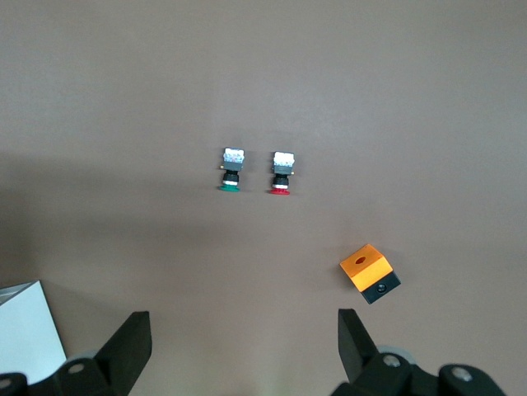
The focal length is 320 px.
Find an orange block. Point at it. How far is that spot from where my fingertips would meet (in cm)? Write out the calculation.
Where the fingertips would meet: pixel (244, 315), depth ≈ 16.4 cm
Orange block: pixel (366, 266), depth ≈ 57.7 cm
Forward = object depth − fingertip depth = 57.7 − 16.4 = 41.3 cm
Right of the fingertips ≈ 19.5 cm
Down from the fingertips ≈ 6.1 cm
Straight-line distance = √(forward² + right² + down²) = √(41.3² + 19.5² + 6.1²) = 46.1 cm
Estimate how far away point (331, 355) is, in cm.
68.4
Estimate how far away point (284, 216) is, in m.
0.621
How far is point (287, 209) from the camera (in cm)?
61.9
